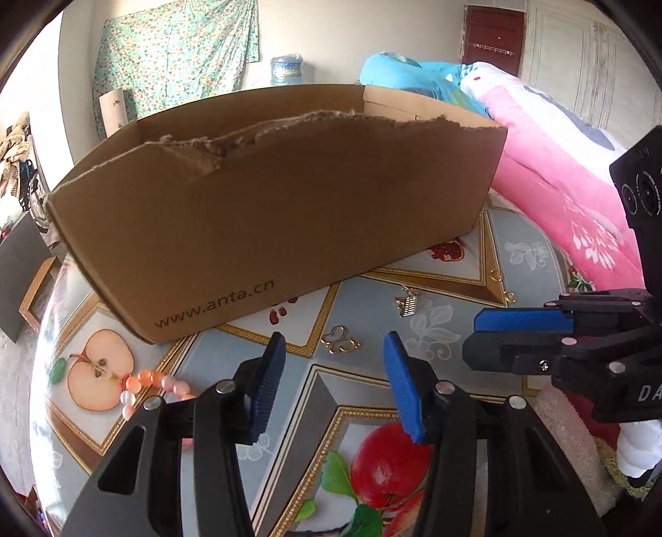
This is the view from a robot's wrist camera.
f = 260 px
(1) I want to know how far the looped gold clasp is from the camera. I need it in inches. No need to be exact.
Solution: roughly 6 inches
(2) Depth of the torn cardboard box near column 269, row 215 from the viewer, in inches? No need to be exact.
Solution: roughly 4 inches
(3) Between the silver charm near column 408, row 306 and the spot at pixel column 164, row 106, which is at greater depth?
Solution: the spot at pixel column 164, row 106
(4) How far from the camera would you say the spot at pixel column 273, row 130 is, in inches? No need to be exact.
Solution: roughly 3 inches
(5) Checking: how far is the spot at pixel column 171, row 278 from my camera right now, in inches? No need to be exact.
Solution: roughly 4 inches
